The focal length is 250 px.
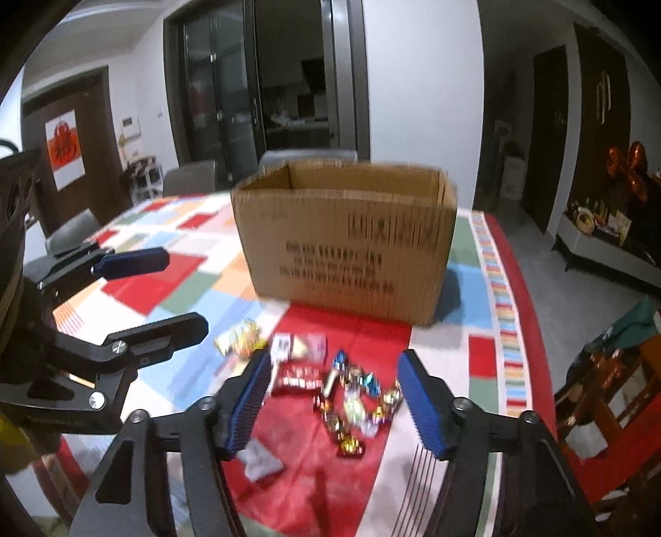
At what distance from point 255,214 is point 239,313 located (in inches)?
5.44

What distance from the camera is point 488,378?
0.722 feet

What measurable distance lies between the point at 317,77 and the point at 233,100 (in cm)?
224.5

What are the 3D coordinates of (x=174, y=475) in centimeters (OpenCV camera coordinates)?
(-15.0, 17.8, 15.1)

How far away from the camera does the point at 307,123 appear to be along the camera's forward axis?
116.75 inches

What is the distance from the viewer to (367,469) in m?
0.17

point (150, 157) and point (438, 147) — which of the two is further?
point (150, 157)

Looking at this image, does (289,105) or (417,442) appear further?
(289,105)

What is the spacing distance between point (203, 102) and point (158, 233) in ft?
5.07

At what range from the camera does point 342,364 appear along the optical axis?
9.47 inches

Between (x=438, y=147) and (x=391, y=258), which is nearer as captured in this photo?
(x=391, y=258)

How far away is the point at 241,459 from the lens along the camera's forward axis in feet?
0.54

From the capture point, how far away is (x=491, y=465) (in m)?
0.15

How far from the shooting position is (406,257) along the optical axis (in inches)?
8.95

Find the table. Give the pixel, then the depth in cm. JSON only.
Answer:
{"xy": [180, 274], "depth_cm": 40.5}

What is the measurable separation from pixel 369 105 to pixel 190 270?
3.942 ft

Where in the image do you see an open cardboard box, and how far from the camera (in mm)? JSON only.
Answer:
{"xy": [346, 240], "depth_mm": 237}

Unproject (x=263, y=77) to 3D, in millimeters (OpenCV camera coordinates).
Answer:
(-1065, -3096, 2771)

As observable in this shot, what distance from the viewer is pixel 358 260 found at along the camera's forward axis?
24.8 centimetres
